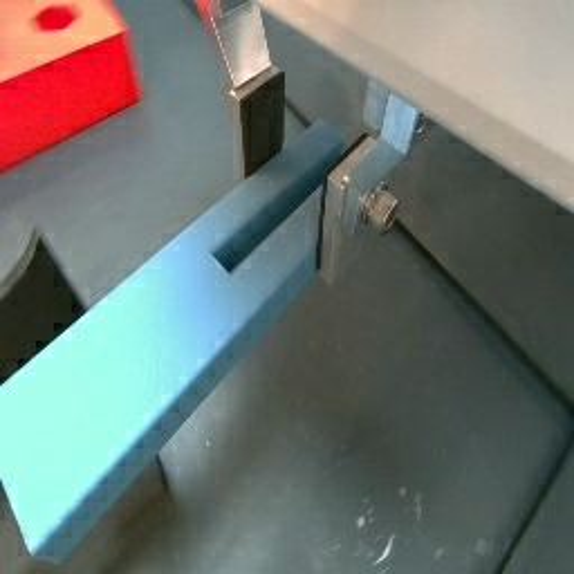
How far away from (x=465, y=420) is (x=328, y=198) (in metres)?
0.157

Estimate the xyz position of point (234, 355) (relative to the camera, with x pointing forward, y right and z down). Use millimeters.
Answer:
(119, -16, 17)

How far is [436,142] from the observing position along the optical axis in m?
0.247

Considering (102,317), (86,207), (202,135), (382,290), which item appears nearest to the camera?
(102,317)

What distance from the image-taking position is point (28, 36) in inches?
10.74

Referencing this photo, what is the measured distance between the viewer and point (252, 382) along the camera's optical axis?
0.216 meters

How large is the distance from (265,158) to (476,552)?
0.609 ft

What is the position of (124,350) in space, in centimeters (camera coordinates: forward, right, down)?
(10.7, -4.8, 1.5)

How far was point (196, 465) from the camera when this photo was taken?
0.195 meters

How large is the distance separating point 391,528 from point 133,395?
0.496ft

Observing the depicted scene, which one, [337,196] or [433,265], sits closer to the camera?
[337,196]

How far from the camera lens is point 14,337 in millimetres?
179

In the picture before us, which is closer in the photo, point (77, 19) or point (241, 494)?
point (241, 494)

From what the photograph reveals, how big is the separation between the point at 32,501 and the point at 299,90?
0.295 meters

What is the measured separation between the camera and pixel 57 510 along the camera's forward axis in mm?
87

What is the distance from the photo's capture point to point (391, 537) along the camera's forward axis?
184mm

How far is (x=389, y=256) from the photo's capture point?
10.23 inches

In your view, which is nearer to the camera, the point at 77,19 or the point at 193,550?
the point at 193,550

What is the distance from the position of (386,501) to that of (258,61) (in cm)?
17.7

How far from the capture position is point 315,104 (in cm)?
30.5

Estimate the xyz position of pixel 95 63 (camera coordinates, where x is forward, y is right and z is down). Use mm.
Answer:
(284, -151, -137)

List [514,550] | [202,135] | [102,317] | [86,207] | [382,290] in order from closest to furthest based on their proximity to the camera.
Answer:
1. [102,317]
2. [514,550]
3. [382,290]
4. [86,207]
5. [202,135]

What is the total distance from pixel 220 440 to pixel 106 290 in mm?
113
